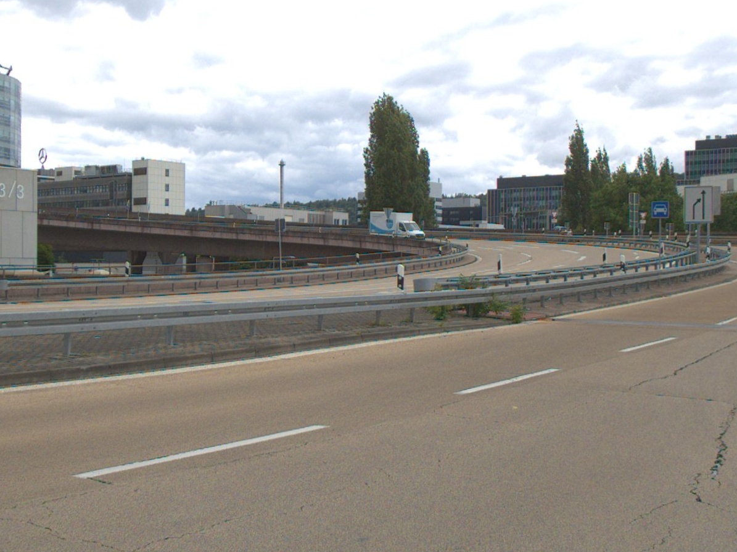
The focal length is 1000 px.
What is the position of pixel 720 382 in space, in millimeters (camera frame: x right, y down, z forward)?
(4539, 1314, 13215)

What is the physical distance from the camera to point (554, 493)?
22.7 ft

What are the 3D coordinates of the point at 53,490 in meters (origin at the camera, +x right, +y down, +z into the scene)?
(-2.06, 1.34, 6.43)

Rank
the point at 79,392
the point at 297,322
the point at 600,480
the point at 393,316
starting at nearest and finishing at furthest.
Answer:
the point at 600,480 < the point at 79,392 < the point at 297,322 < the point at 393,316

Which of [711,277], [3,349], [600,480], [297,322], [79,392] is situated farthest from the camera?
[711,277]

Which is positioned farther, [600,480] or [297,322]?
[297,322]

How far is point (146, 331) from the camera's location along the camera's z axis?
1715cm

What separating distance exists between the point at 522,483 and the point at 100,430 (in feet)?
12.5

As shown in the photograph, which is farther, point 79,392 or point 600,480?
point 79,392

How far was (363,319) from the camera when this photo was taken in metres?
21.2

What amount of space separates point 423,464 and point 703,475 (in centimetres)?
211

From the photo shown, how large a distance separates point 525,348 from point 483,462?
9448mm

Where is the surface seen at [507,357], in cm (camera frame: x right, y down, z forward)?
(218, 121, 1584)

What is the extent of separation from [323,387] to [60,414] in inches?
138

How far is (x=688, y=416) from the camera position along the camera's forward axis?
10564 mm

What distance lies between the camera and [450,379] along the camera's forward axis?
13124mm

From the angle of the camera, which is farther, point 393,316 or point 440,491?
point 393,316

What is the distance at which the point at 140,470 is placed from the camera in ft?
23.3

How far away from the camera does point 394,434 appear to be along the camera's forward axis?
360 inches

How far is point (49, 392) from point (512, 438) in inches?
206

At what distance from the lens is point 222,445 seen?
324 inches

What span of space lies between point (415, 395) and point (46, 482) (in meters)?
5.74

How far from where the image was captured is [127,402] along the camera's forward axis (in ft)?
34.3
